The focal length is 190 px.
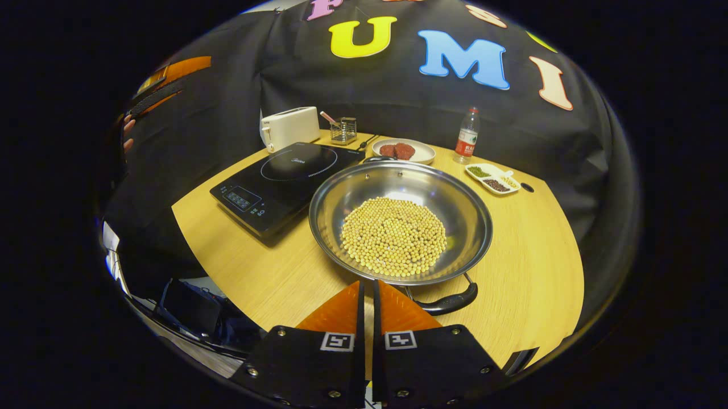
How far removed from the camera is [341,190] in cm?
30.3

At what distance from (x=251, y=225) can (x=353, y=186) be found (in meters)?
0.19

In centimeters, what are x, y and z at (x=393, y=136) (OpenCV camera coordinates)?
(12.1, -35.2, 71.8)

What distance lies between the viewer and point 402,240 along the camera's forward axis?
0.878 feet

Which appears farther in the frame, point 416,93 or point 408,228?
point 416,93

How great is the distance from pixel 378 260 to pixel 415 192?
0.17 meters

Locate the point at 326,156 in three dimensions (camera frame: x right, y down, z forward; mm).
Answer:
(-97, -152, 438)

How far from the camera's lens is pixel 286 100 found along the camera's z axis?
2.292 ft

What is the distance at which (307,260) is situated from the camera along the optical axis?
24.7cm

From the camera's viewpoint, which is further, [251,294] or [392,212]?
[392,212]

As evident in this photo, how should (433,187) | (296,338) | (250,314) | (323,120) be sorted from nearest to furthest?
1. (296,338)
2. (250,314)
3. (433,187)
4. (323,120)

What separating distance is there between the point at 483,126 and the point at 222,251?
0.87 m

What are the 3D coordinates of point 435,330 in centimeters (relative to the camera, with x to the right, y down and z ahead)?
(3.5, 6.8, 6.6)

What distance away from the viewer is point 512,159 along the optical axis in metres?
0.52

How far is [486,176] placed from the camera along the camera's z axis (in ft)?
1.50

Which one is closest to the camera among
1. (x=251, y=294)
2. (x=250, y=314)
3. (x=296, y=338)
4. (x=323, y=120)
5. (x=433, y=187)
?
(x=296, y=338)

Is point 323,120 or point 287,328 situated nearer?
point 287,328

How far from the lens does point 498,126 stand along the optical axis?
47.2 centimetres

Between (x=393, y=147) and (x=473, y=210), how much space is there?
41.1 cm

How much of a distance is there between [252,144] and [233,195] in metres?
0.73

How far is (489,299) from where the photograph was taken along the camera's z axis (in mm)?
186

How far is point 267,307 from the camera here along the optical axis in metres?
0.18

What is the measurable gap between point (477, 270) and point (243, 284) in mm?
357
